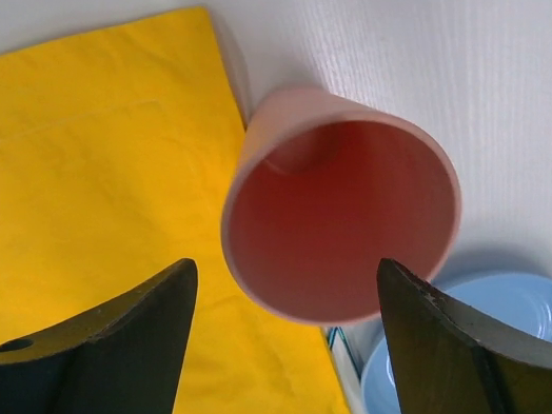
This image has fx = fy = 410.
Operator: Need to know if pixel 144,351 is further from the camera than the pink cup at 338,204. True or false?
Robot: False
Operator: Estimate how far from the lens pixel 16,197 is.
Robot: 0.259 metres
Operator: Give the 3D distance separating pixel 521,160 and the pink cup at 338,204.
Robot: 0.154 metres
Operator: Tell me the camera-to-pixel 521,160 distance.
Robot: 0.283 metres
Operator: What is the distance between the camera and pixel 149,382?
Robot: 0.100 metres
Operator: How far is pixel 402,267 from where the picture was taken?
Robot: 0.130 metres
